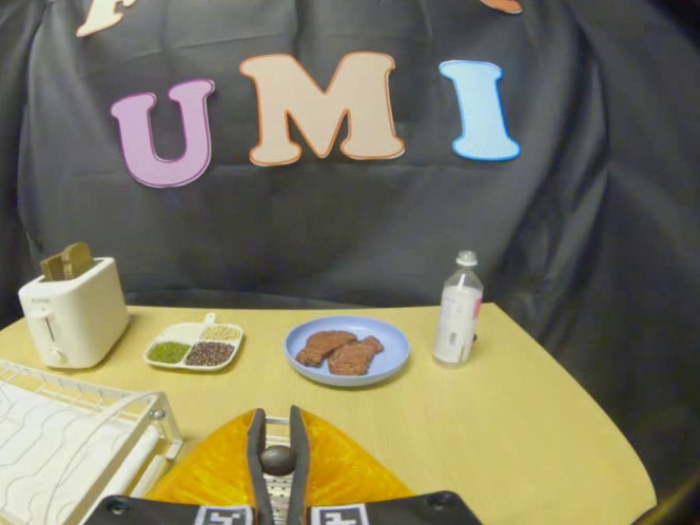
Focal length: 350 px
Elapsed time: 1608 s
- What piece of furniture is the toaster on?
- Table
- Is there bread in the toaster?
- Yes, it's sticking out the top.
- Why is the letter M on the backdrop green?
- The letter M isn't green; it's beige with an orange edge.
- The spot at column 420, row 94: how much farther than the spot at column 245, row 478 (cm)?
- 63.2 cm
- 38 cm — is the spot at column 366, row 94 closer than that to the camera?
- nope
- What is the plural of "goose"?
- The plural of "goose" is "geese".
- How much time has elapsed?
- 1608 seconds have elapsed.
